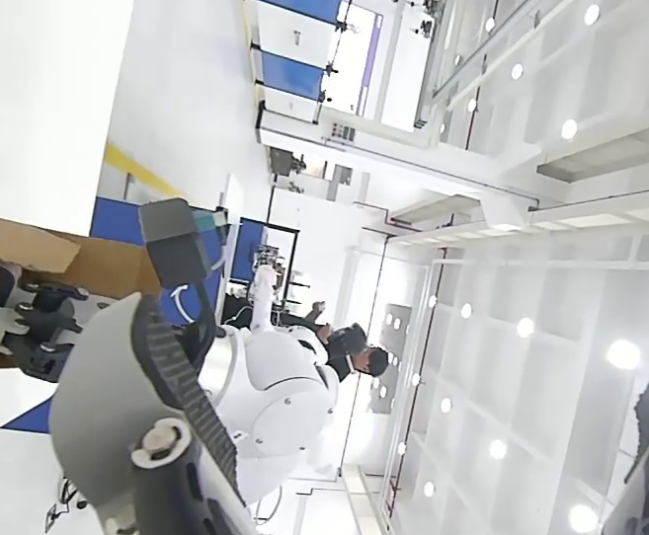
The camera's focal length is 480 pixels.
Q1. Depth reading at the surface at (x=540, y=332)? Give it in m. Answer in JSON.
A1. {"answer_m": 5.31}

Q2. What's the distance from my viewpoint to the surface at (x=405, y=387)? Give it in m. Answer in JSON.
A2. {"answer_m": 7.72}

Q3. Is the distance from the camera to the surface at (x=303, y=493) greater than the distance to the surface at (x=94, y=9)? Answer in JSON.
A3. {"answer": true}

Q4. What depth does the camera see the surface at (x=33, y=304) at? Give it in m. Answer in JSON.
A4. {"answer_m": 0.33}

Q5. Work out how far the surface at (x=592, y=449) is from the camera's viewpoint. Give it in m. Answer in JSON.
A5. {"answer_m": 4.22}

